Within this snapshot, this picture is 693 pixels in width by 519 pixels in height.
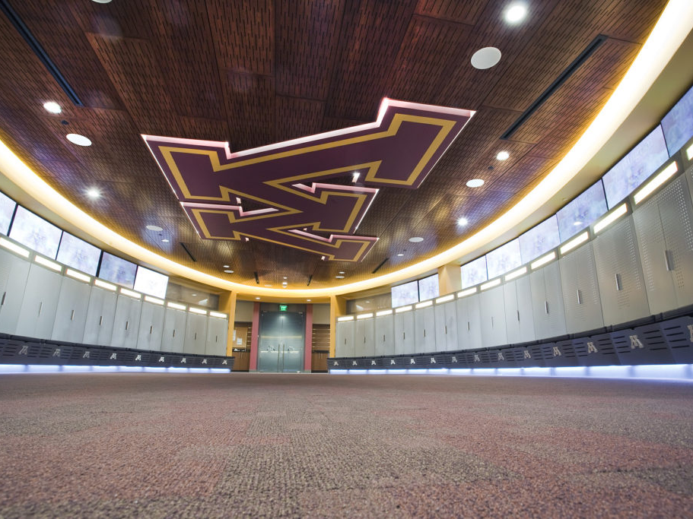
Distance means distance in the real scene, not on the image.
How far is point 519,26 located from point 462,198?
3.94m

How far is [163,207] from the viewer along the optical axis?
8.00 meters

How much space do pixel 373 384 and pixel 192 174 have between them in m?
4.65

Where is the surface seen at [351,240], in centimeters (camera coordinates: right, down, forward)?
(13, -48, 947)

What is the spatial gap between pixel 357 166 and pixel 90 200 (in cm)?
589

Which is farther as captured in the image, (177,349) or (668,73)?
(177,349)

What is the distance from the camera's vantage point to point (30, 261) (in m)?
7.52

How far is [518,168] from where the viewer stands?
6.43m

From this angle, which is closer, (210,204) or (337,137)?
(337,137)

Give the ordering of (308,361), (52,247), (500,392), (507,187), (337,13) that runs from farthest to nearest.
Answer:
(308,361) → (52,247) → (507,187) → (337,13) → (500,392)

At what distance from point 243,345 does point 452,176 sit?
13.5 metres

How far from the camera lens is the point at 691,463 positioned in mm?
616

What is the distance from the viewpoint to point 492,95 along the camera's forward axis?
4.71m

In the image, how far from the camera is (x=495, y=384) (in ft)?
11.4

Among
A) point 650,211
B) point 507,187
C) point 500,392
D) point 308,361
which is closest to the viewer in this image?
point 500,392

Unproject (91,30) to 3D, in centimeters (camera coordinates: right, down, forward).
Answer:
(-266, -239, 396)

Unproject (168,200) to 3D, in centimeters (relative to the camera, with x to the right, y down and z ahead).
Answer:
(-362, -119, 767)

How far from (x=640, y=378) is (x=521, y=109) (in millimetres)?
3718

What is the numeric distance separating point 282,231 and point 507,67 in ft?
19.6

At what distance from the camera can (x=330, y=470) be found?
2.07 ft

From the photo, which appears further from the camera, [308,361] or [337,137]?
[308,361]

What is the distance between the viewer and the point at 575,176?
20.4 ft

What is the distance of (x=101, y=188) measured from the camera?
24.1 ft
